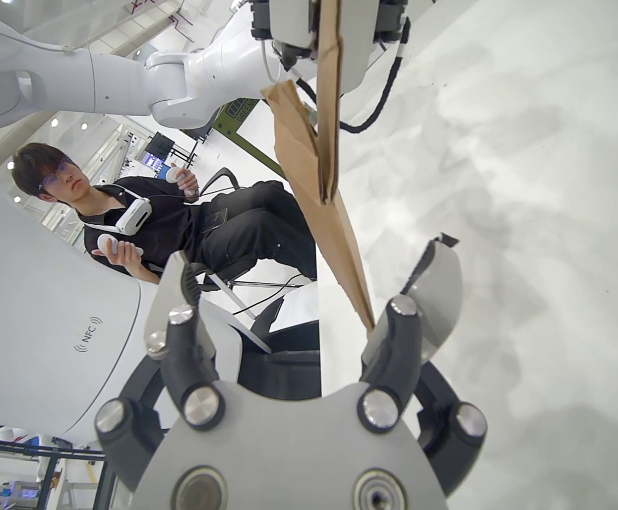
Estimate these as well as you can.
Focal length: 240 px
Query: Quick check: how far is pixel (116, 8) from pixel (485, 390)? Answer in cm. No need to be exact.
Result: 759 centimetres
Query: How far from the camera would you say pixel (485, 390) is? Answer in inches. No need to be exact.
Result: 7 inches
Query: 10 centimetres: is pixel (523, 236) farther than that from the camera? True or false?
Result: True
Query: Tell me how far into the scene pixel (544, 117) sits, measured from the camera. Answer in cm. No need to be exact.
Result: 20 centimetres
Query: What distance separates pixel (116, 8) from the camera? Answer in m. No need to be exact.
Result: 3.98 metres
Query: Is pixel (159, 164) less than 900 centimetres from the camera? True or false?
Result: True
